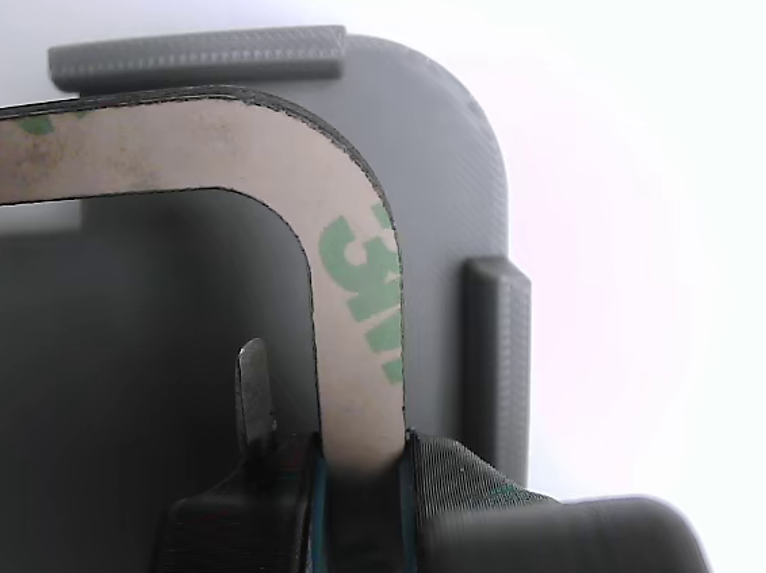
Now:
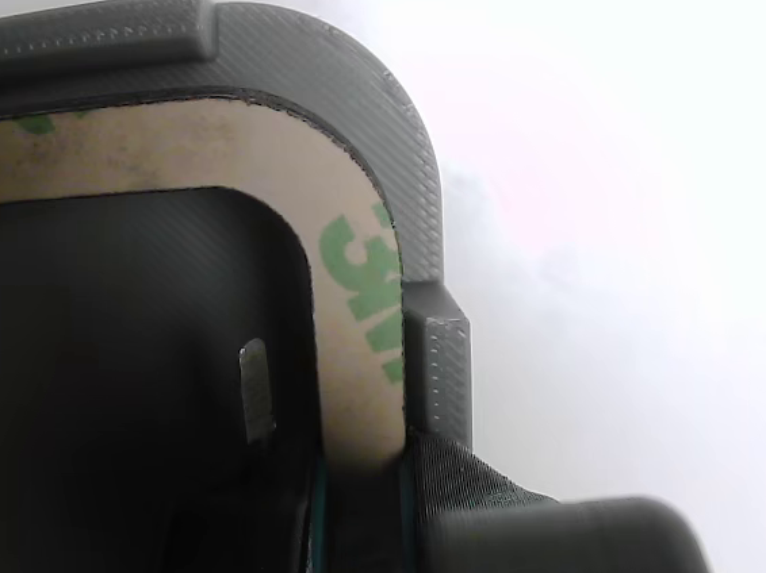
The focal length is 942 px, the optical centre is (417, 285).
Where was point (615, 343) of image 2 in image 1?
[635, 327]
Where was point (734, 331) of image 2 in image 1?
[733, 321]
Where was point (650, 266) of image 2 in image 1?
[664, 264]
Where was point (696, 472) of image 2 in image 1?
[701, 440]
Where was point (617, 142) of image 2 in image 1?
[640, 162]
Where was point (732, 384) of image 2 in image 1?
[732, 366]
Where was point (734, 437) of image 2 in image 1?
[733, 411]
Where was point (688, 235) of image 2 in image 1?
[696, 240]
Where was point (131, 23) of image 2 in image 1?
[294, 50]
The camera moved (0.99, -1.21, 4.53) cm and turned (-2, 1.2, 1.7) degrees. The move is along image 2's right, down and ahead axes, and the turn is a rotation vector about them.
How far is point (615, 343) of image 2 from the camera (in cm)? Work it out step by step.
In image 1: (635, 327)
Lens distortion: small
With the camera's turn undone = (635, 327) rotated by (2, -1.2, -1.7) degrees = (615, 288)
Parallax in y = 288 − 343 = -55 px
Pixels from centre = 288 − 285 = 3 px
Depth = (focal length × move down − pixels from centre × move ahead) ÷ parallax = (942 × (-1.21) − 3 × 4.53) ÷ (-55) = (-1139.82 − 13.59) ÷ (-55) = -1153.41 ÷ (-55) = 21.0 cm
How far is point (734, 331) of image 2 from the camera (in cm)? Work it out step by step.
In image 1: (733, 321)
Lens distortion: too large to triangulate
Depth by eye ≈ 21.1 cm
